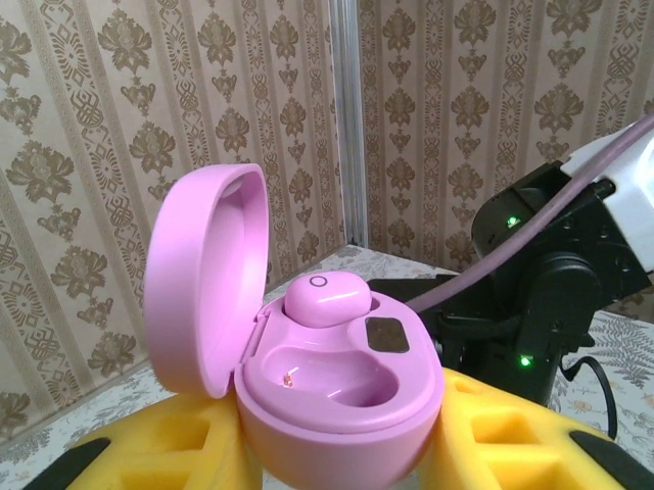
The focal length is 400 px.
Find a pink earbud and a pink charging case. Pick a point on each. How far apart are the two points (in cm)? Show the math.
Pink earbud: at (321, 300), depth ≈ 8.8 cm
Pink charging case: at (332, 370), depth ≈ 7.8 cm
Gap in the image plane ≈ 1.3 cm
Depth gap = 8.8 - 7.8 = 1.0 cm
Straight-line distance = sqrt(gap in the image plane^2 + depth gap^2) = sqrt(1.3^2 + 1.0^2) = 1.6 cm
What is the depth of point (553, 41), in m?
0.580
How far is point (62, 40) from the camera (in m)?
0.460
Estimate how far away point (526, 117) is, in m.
0.640
